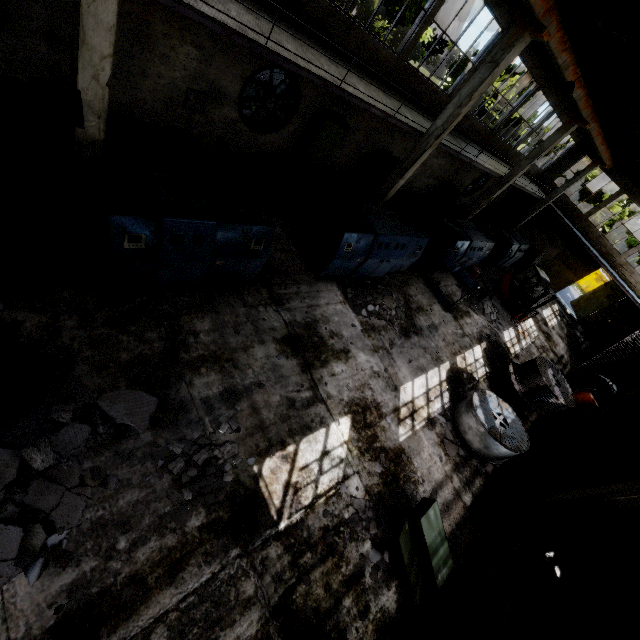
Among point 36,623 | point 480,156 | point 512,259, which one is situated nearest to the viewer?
point 36,623

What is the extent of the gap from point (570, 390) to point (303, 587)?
12207 mm

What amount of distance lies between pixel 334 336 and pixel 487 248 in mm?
13159

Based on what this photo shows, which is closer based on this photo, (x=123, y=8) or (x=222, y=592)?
(x=222, y=592)

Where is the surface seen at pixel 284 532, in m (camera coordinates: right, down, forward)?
(-0.64, 3.80, 5.73)

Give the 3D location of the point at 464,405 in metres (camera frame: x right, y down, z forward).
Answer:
(4.54, 2.69, 10.05)

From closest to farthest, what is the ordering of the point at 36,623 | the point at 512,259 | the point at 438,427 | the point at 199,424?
the point at 36,623 → the point at 199,424 → the point at 438,427 → the point at 512,259

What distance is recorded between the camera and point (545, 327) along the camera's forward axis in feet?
68.8

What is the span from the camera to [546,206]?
27188mm

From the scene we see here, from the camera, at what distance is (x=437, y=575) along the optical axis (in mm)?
6398

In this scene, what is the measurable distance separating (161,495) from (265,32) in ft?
31.2

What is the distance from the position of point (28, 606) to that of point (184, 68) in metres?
11.1

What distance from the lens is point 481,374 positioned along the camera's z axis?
1284 centimetres

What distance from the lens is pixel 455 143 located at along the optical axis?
14.1 m

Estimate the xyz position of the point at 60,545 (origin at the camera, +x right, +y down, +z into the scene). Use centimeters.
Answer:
(-337, 293, 416)

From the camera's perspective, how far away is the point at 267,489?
5957mm

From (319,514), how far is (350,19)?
1301 centimetres

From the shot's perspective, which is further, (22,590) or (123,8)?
(123,8)

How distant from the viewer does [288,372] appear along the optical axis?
764 cm

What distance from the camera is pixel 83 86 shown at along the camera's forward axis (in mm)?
5430

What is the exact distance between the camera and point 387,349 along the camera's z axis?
1027 centimetres

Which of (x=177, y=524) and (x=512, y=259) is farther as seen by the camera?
(x=512, y=259)

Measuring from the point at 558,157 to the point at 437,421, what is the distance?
2747cm
